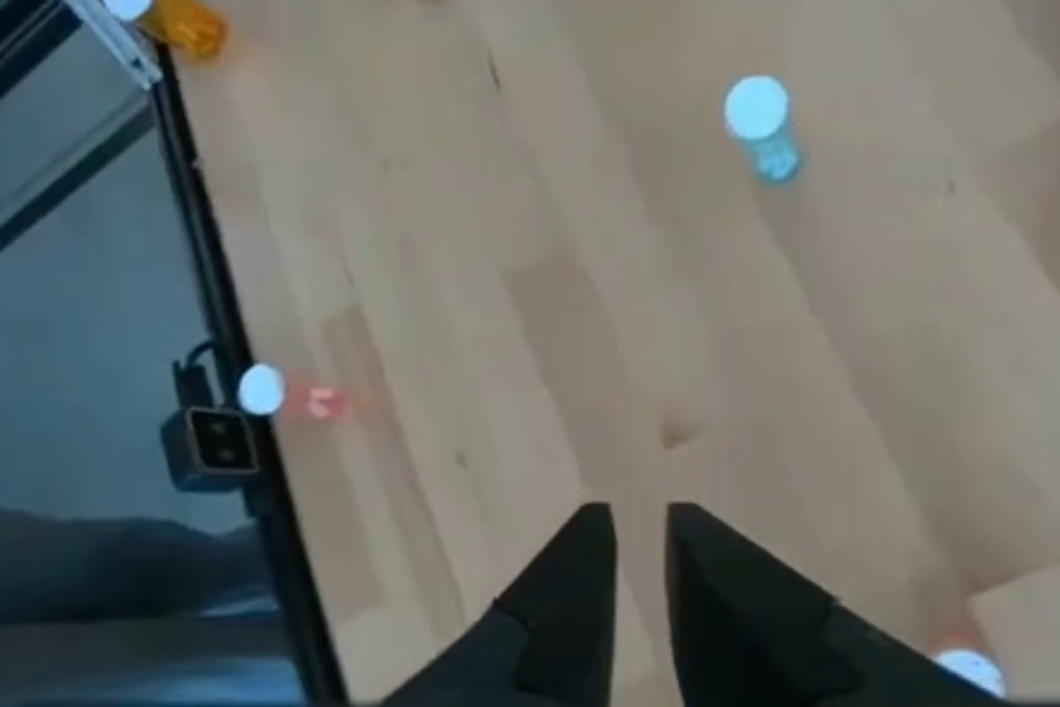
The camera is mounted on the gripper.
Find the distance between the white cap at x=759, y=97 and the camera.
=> Approximately 33.7 centimetres
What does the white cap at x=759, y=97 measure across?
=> Approximately 2.7 centimetres
